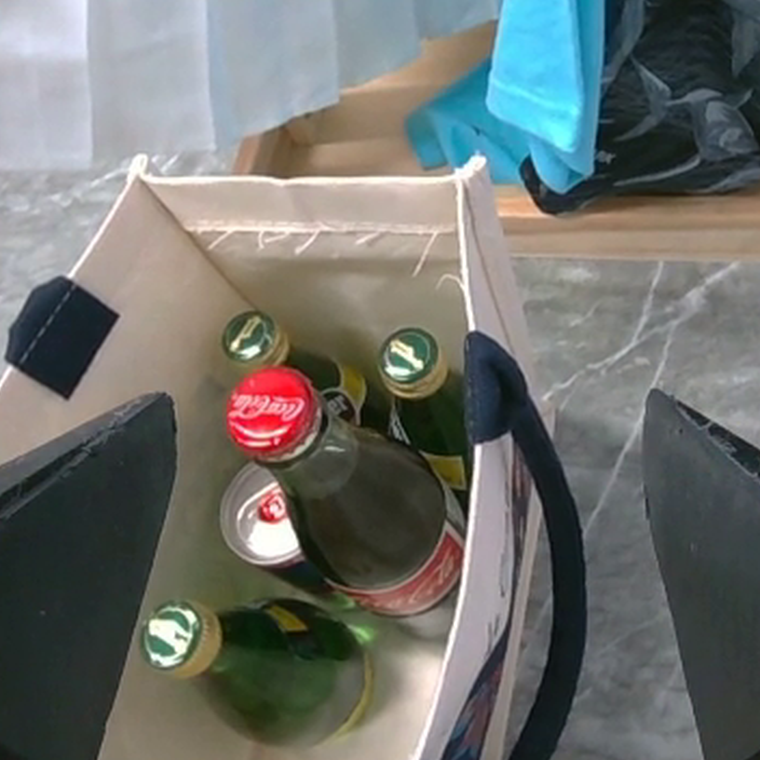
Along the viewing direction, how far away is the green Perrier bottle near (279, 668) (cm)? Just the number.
36.6
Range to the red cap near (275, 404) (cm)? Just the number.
24.3
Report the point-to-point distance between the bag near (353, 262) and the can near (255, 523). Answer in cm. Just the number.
13.2
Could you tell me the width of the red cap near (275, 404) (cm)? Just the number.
2.7
